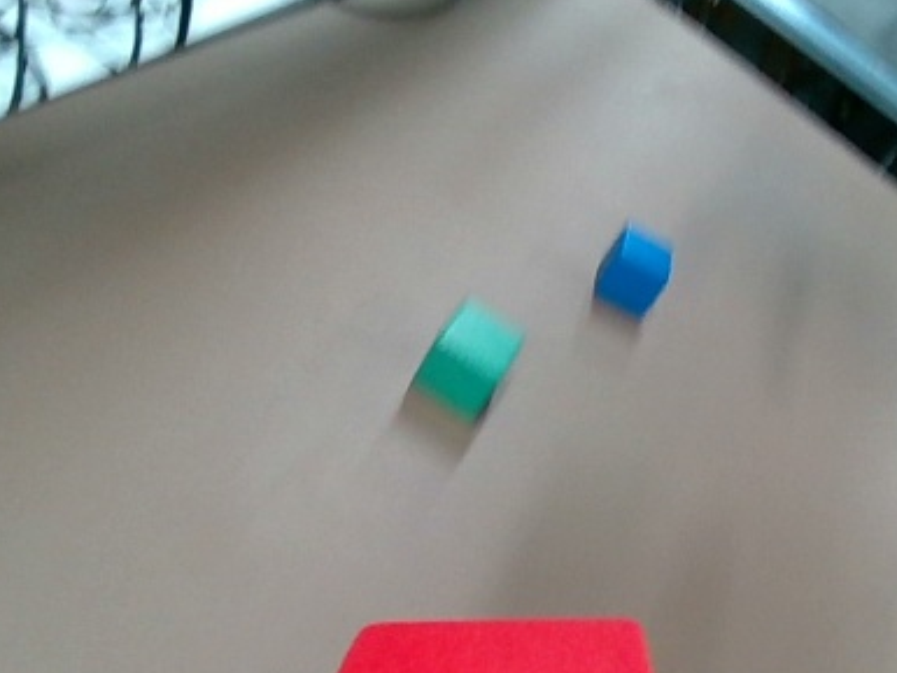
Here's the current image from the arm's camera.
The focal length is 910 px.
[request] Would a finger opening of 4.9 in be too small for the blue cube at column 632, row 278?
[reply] No
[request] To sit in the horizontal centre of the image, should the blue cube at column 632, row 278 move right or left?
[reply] Left
